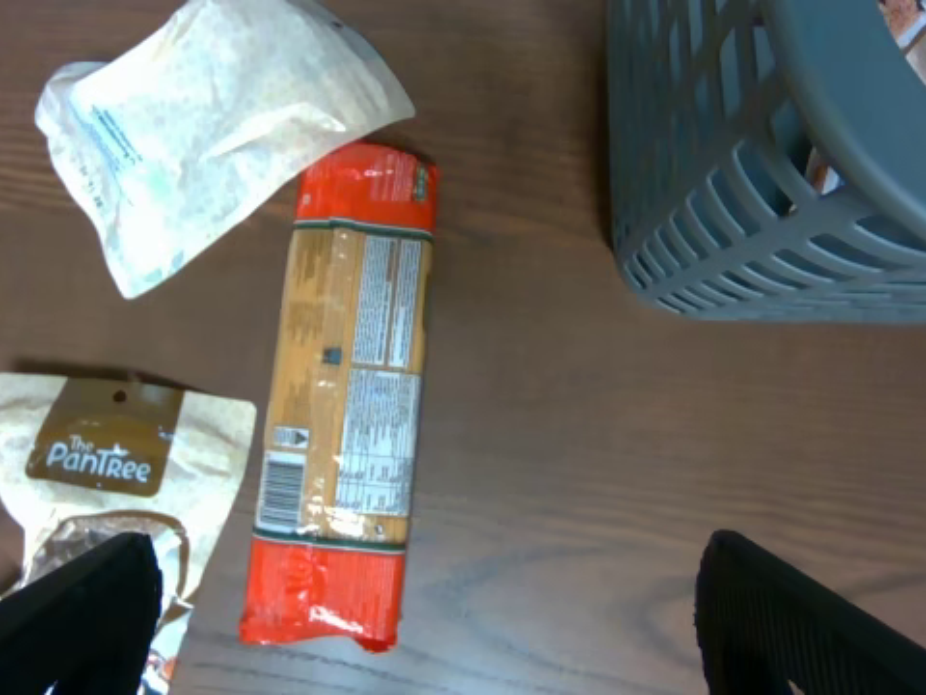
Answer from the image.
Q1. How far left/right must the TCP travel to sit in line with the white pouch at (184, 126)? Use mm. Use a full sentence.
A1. To be in line with the white pouch at (184, 126), the fingertips should slide 132mm to the left.

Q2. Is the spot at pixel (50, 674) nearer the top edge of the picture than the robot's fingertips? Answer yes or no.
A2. No.

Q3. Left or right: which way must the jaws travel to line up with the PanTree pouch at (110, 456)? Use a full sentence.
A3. To line up with the PanTree pouch at (110, 456), the gripper must shift left.

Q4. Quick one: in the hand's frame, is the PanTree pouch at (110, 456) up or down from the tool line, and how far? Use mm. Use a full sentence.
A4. In the gripper frame, the vertical correction needed to align with the PanTree pouch at (110, 456) is 135mm down.

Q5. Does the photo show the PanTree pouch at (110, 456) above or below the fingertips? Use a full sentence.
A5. In the photo, the PanTree pouch at (110, 456) is above the fingertips.

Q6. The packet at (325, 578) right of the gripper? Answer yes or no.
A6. no

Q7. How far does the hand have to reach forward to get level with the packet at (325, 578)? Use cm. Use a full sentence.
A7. Along where the gripper points, the separation between its tips and the packet at (325, 578) is 18.1cm.

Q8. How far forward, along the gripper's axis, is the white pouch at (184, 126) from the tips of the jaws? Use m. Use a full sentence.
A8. The remaining forward travel before the fingers are even with the white pouch at (184, 126) is 0.315m.

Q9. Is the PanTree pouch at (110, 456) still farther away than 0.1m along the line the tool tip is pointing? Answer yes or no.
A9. yes

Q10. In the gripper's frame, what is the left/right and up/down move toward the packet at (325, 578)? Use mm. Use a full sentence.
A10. The sideways and vertical offset from the gripper's axis to the packet at (325, 578) is 46mm to the left and 191mm down.

